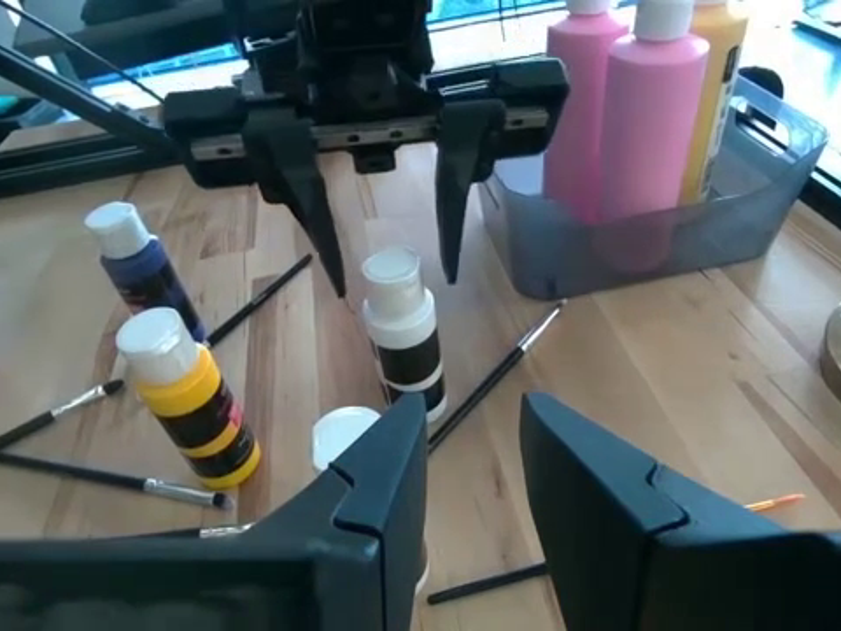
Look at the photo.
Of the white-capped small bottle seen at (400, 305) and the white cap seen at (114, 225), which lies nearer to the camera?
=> white-capped small bottle
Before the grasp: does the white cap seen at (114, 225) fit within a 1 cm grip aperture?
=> No.
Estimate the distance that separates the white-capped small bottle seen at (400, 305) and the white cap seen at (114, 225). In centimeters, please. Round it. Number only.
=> 17
